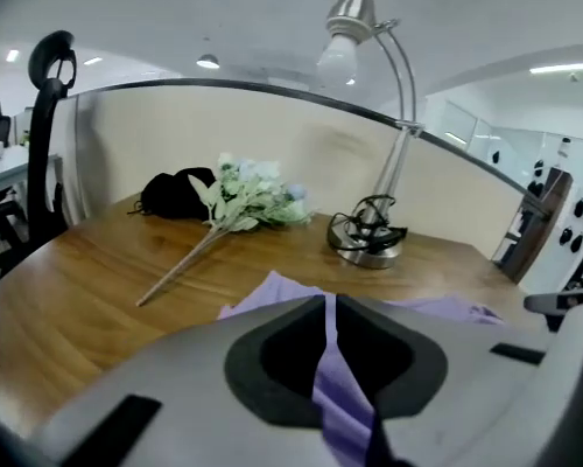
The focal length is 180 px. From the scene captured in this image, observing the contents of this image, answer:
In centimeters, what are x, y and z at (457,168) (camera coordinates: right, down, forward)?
(44.4, -16.7, 32.4)

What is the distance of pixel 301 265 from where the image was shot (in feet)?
0.88

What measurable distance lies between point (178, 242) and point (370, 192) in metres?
0.41

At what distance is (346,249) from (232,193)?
21.4 centimetres

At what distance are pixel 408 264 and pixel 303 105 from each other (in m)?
0.41

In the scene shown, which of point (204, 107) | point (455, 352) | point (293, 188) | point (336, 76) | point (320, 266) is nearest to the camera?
point (455, 352)

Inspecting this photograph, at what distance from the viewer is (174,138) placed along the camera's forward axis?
0.39m

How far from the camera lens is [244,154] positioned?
0.39 metres

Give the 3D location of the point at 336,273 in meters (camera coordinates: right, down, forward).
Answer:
(0.067, 0.063, 0.263)

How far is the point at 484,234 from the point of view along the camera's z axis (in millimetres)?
399

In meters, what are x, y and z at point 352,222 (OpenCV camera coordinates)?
(0.120, -0.021, 0.333)

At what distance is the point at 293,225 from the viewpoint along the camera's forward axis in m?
0.37

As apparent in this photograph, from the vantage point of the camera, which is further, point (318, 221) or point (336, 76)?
point (318, 221)

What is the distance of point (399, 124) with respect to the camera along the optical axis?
22.4 cm

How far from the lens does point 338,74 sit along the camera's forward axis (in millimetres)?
149

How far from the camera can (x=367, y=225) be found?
299 millimetres

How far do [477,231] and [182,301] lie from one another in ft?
2.55

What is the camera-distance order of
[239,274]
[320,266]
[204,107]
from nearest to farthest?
1. [239,274]
2. [320,266]
3. [204,107]

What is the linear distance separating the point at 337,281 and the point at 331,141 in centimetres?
29.6

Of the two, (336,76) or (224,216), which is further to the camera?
(224,216)

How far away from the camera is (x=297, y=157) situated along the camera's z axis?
0.38 m

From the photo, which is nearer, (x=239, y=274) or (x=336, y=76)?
(x=336, y=76)

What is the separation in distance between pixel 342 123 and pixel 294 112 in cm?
10.9
